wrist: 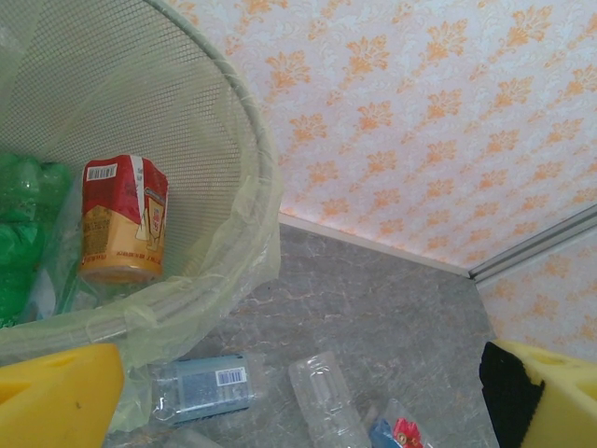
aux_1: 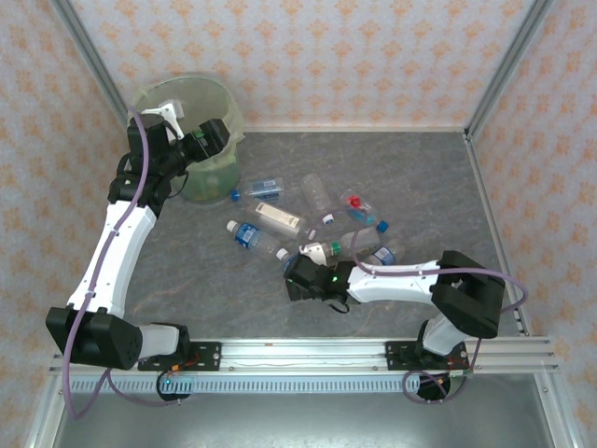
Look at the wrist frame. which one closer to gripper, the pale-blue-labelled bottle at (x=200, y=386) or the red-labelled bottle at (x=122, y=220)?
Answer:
Looks like the red-labelled bottle.
